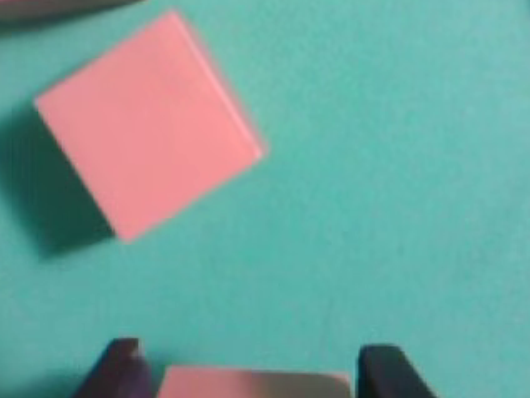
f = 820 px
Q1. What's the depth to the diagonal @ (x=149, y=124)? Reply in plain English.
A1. Along the camera's viewing axis, the diagonal @ (x=149, y=124) is 143 mm out.

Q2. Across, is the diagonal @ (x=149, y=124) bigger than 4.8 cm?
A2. Nope

